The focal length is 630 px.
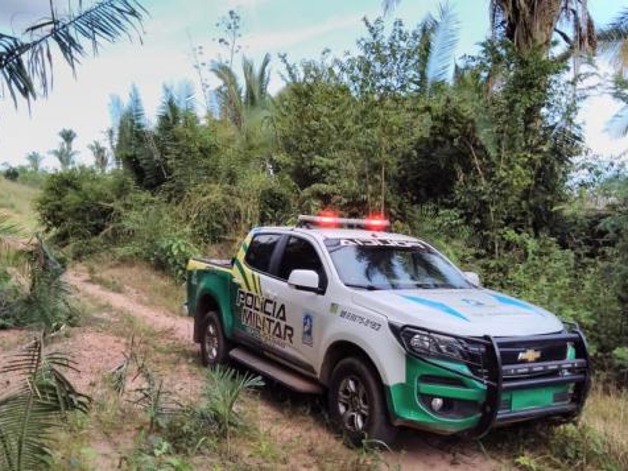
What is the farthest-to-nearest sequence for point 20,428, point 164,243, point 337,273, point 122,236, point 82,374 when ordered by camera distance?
point 122,236, point 164,243, point 82,374, point 337,273, point 20,428

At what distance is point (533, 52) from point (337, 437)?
28.1ft

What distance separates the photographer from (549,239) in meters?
10.8

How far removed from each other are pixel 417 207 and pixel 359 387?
8.13 metres

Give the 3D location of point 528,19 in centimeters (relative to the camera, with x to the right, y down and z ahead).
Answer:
(426, -430, 1256)

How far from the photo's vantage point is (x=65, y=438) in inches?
186

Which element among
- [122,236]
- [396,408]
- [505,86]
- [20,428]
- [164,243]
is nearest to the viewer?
[20,428]

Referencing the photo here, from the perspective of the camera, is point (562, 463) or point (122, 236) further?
point (122, 236)

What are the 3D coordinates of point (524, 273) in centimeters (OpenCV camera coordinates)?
(325, 59, 976)

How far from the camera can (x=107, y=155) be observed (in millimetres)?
21952

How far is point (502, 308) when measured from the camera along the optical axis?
17.3ft

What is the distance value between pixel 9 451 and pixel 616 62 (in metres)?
24.5

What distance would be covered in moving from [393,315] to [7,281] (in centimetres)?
660

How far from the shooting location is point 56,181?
19.6m

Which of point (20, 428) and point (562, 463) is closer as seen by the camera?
point (20, 428)

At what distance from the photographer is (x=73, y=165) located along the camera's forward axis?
21.2 metres

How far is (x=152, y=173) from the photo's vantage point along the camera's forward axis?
1819 cm

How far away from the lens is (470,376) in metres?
4.56

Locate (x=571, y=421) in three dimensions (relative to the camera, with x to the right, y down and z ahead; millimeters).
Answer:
(2097, 1513, 5139)

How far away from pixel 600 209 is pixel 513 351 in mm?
6383

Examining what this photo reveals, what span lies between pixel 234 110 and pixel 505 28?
10.1m

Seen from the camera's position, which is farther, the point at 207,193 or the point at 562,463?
the point at 207,193

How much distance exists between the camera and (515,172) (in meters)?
11.2
